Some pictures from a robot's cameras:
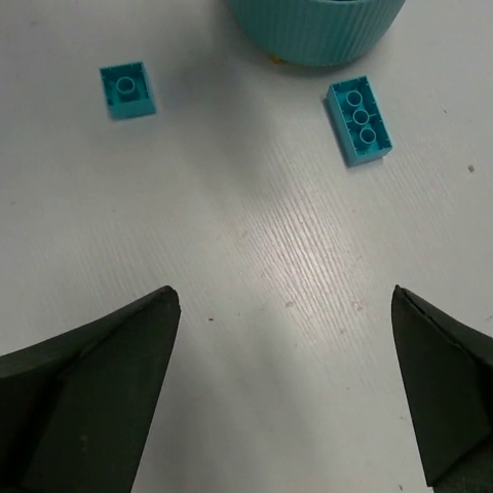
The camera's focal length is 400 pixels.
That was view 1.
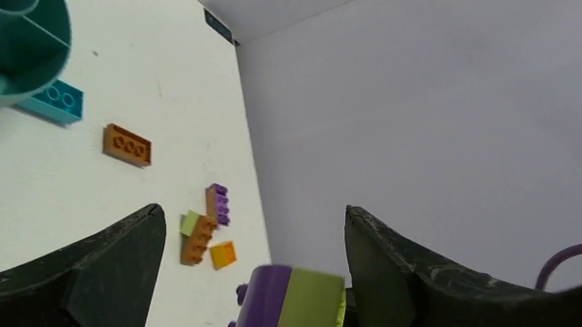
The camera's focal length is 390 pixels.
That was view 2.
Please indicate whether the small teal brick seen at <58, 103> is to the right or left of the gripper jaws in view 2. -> Left.
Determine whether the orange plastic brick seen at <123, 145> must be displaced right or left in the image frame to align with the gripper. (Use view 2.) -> Right.
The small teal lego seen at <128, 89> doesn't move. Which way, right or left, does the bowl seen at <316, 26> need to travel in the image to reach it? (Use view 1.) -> Left.
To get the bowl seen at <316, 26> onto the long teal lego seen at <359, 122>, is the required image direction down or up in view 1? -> Down.
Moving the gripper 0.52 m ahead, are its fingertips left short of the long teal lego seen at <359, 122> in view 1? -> No.
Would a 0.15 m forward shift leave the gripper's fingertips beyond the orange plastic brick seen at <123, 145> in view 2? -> No.
